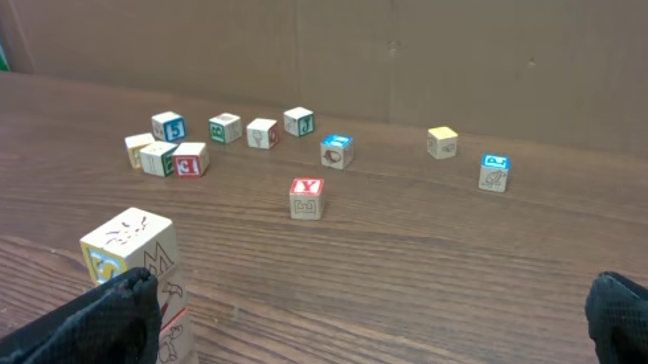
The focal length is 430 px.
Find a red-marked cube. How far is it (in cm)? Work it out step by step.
Location: (192, 151)
Endpoints: (190, 143), (190, 178)
Apparent span = 178 - 143 = 35 px
Actual span ~ 4.0 cm
Depth = focal length * actual span / apparent span = 430 * 4.0 / 35 = 49.1 cm
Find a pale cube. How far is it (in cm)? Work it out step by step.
Location: (336, 144)
Endpoints: (337, 134), (337, 168)
Apparent span = 168 - 134 = 34 px
Actual span ~ 4.1 cm
Depth = focal length * actual span / apparent span = 430 * 4.1 / 34 = 51.9 cm
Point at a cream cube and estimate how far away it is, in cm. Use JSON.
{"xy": [130, 242], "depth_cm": 20.9}
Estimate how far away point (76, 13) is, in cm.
77.6
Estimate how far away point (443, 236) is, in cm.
40.9
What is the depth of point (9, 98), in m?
0.71
